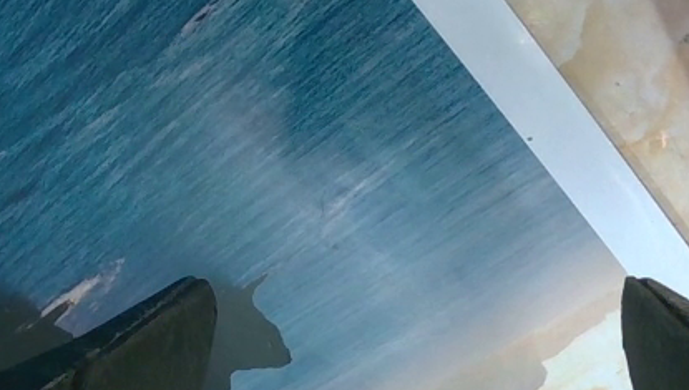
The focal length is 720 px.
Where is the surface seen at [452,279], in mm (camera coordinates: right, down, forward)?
(30, 23, 196)

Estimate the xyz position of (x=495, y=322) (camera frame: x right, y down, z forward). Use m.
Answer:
(0.043, 0.036, 0.201)

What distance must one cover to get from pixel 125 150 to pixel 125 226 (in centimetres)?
2.3

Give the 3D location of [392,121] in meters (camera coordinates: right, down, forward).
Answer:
(0.012, -0.018, 0.180)

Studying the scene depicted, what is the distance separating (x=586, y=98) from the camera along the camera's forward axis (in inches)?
6.78

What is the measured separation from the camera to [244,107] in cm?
18.2

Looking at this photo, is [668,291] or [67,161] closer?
[668,291]

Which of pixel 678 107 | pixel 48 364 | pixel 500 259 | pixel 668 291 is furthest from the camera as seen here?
pixel 500 259

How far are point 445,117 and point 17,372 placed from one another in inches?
4.45

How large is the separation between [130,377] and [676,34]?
0.139 m

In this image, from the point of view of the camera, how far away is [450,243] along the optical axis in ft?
0.629

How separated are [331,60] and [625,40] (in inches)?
2.79

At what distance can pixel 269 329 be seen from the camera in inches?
8.30

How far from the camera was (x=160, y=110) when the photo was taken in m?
0.186

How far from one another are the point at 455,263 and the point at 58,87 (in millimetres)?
111

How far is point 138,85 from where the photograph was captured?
18.4 cm

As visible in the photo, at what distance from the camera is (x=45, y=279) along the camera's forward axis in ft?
0.698

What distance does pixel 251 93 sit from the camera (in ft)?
0.593

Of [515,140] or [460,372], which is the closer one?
[515,140]

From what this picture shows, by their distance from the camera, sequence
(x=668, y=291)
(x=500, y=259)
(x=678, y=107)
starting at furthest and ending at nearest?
(x=500, y=259) > (x=678, y=107) > (x=668, y=291)

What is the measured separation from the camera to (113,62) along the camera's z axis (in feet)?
0.597

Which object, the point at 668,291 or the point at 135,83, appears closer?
the point at 668,291

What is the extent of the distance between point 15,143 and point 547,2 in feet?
0.458
